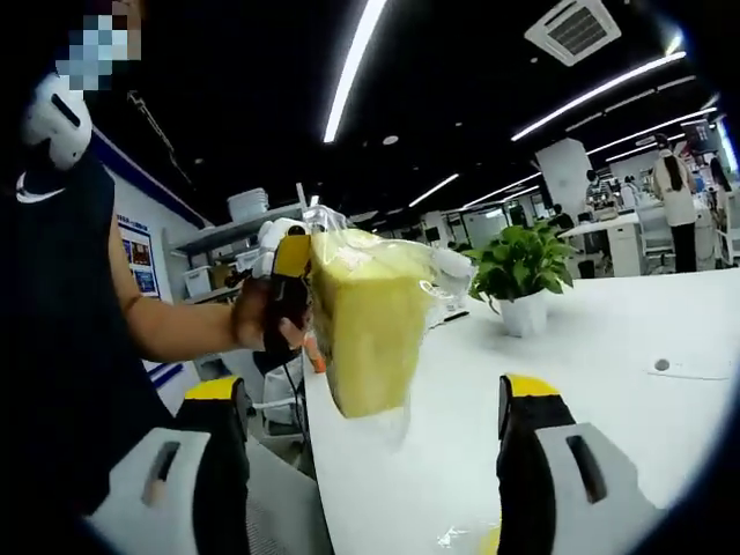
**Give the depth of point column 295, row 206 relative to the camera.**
Around 84.0 in.

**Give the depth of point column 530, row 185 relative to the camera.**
Around 182.3 in.

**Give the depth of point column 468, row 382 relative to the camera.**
Around 19.9 in.

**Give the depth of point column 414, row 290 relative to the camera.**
Around 3.4 in.

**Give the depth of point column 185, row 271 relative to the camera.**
Around 85.5 in.

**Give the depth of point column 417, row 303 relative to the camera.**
Around 3.5 in.

